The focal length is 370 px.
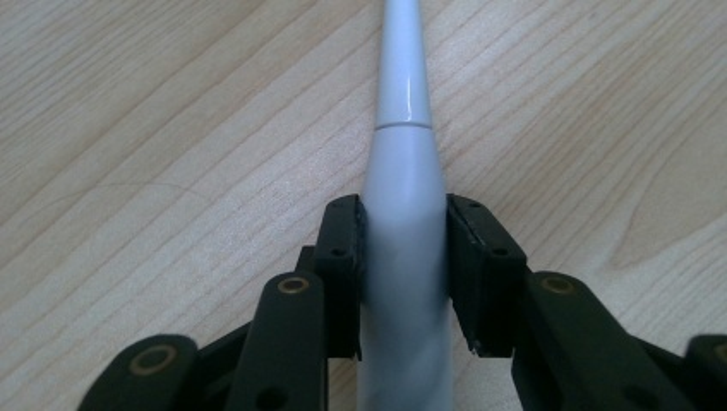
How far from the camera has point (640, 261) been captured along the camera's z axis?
0.366 ft

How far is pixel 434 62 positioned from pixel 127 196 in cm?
10.3

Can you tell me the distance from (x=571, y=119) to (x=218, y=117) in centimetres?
10.8

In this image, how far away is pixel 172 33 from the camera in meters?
0.115

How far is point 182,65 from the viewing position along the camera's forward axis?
4.52 inches

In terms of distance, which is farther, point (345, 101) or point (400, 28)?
point (345, 101)

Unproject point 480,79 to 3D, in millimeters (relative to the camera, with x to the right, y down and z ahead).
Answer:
(36, -39, 114)

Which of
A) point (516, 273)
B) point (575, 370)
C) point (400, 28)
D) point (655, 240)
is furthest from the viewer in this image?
point (655, 240)

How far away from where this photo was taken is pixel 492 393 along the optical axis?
0.111 m

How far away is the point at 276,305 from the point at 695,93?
0.136 metres

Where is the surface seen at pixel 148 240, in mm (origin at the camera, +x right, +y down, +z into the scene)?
(-66, 11, 113)

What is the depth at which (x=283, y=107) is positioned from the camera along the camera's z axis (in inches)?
4.49

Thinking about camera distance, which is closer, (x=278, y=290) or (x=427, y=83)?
(x=278, y=290)

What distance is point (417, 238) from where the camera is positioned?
87 mm

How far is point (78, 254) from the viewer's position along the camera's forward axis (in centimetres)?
11.4

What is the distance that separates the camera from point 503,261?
0.071 metres

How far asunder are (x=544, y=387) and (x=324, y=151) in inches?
3.20

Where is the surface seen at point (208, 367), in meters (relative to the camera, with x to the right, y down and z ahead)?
(-0.027, 0.028, 0.064)

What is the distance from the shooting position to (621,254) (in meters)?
0.112

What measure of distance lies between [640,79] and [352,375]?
0.122m

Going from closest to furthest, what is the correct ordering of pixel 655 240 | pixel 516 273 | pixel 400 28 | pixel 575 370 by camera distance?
pixel 575 370 < pixel 516 273 < pixel 400 28 < pixel 655 240

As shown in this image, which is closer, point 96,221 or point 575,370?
point 575,370

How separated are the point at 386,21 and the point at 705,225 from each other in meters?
0.113
